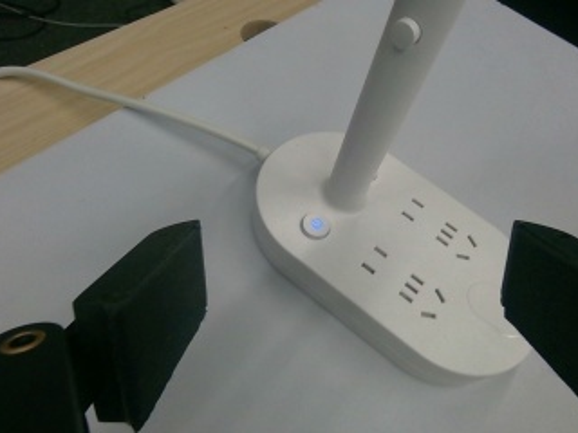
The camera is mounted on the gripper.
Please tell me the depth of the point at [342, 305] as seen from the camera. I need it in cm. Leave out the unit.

20.4

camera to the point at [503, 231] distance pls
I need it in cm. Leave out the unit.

26.7

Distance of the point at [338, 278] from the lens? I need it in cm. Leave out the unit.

20.0

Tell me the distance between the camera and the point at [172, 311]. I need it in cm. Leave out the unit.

8.1

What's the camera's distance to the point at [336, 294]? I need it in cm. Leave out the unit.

20.0

